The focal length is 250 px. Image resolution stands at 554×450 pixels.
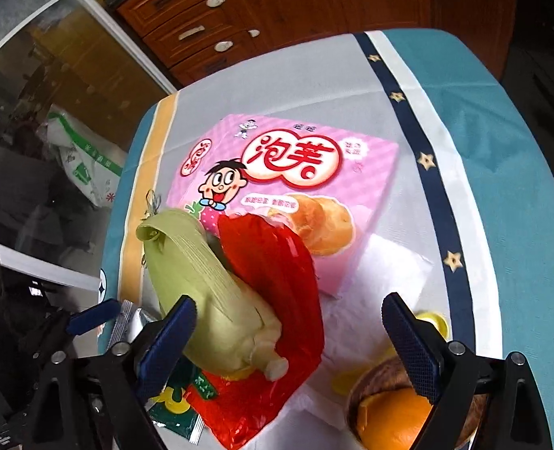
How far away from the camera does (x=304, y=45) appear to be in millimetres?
313

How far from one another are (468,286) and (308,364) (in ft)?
0.444

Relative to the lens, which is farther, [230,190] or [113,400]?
[230,190]

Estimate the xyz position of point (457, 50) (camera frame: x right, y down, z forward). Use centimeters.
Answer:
(25.3, -25.6, 21.7)

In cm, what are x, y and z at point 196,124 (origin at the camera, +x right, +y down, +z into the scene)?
(-11.6, -14.4, 32.4)

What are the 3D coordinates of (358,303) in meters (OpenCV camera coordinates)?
(0.061, 0.059, 0.174)

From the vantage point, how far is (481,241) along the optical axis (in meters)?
0.151

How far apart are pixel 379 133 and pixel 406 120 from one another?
3.5 centimetres

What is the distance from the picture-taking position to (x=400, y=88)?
22.6 centimetres

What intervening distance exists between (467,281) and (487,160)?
0.119 metres

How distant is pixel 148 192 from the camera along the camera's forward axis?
31.4cm

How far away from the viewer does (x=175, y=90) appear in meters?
1.020

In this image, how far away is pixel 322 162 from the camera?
0.172 m

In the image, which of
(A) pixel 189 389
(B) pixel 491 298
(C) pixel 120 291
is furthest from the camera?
(C) pixel 120 291

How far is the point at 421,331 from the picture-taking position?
2.92 inches

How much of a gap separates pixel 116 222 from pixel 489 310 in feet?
1.517

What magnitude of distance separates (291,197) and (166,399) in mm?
211

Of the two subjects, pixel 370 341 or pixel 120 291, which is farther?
pixel 120 291

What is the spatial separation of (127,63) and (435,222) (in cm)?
123.6

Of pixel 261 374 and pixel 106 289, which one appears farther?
pixel 106 289

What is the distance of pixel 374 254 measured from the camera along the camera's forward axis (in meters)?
0.182

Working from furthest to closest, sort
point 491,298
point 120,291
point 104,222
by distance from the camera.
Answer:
point 104,222
point 120,291
point 491,298

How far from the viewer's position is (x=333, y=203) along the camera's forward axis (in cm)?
15.9
